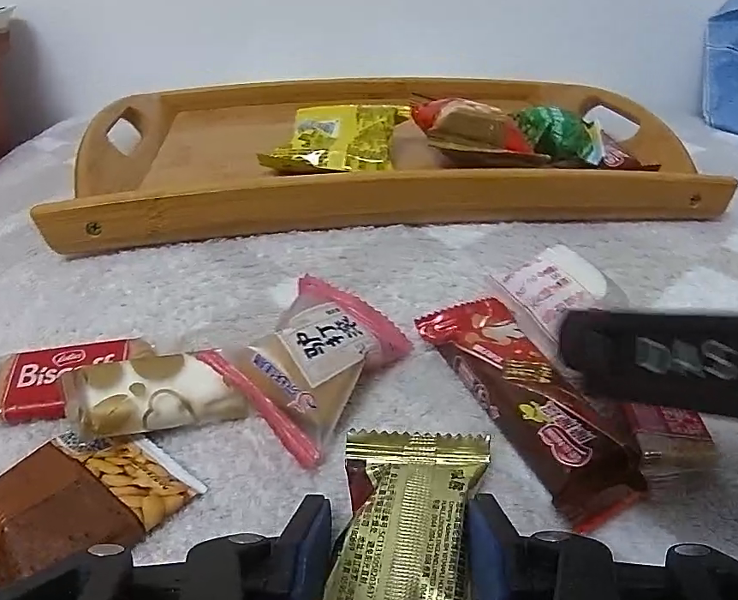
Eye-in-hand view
Estimate the camera's range to the pink packet at (320, 355). Answer in meters. -> 0.193 m
How far apart, point to point, are the wooden tray at (371, 213) and the Biscoff packet at (50, 385)? Answer in meters. -> 0.169 m
Where along the depth axis is the brown almond packet at (63, 509), counting from the camera? Answer in meters. -> 0.156 m
Which object lies further away from the lens, the Biscoff packet at (50, 385) or the yellow packet at (333, 149)? -> the yellow packet
Of the wooden tray at (371, 213) and the dark red bar at (534, 423), which sits deeper in the scene? -> the wooden tray
I'd like to know the distance between the pink packet at (320, 355) and the point at (645, 259). Answer in meters. -> 0.185 m
Which one is less deep in the scene, the nougat bar at (149, 402) or the gold snack packet at (401, 586)? -> the gold snack packet
Say how far the yellow packet at (333, 149) is from the dark red bar at (534, 423). Answer in meters. -> 0.219 m
